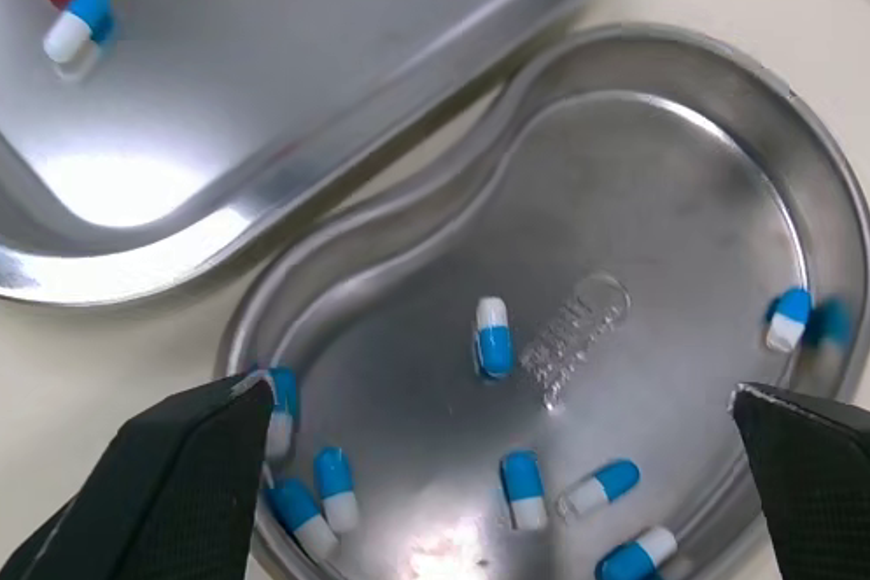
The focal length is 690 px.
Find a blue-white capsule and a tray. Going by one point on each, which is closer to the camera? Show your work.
Blue-white capsule: at (634, 559), depth ≈ 15.5 cm
Tray: at (646, 190), depth ≈ 19.8 cm
Comparison: 15.5 < 19.8
Closer to the camera: blue-white capsule
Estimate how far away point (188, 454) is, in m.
0.071
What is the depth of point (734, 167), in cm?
20.4
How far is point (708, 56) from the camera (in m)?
0.189
